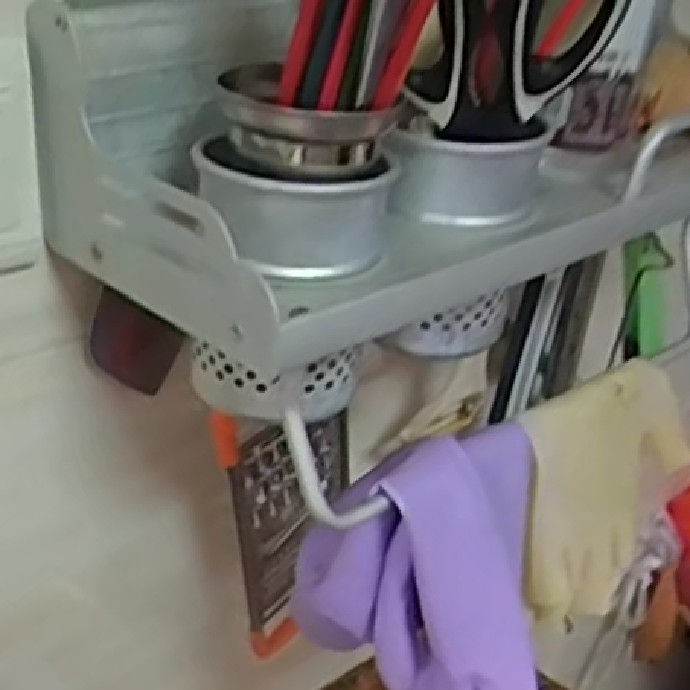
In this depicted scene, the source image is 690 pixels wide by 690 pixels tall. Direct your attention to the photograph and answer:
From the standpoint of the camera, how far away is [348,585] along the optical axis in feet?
1.425

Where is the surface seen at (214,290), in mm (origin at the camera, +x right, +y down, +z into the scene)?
(-44, -18, 342)

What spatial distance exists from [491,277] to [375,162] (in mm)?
87

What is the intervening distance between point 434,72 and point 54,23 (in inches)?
5.49

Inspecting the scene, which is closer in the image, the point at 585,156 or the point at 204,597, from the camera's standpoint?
the point at 585,156

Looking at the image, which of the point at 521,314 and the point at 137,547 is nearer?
the point at 137,547

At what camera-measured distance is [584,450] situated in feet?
1.576

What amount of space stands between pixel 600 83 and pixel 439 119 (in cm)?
12.5

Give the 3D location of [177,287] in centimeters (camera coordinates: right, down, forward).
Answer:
(-5.8, -2.0, 35.5)

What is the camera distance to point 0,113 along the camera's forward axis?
369mm

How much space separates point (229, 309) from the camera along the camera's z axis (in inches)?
13.30

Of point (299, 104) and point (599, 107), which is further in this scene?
point (599, 107)

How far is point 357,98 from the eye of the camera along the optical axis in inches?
13.92

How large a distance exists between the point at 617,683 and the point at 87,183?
975 millimetres

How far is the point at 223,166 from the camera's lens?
36.5 centimetres

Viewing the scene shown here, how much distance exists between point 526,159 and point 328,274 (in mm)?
126

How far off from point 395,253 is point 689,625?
872 millimetres

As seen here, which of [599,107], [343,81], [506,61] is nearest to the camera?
[343,81]

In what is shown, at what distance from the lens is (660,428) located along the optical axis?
1.711ft

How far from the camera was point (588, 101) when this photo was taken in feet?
1.678

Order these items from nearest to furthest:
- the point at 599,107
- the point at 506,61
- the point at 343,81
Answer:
the point at 343,81 < the point at 506,61 < the point at 599,107

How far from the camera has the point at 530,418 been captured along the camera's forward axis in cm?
45.4

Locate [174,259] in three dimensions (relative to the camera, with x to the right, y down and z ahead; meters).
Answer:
(-0.059, -0.029, 0.353)
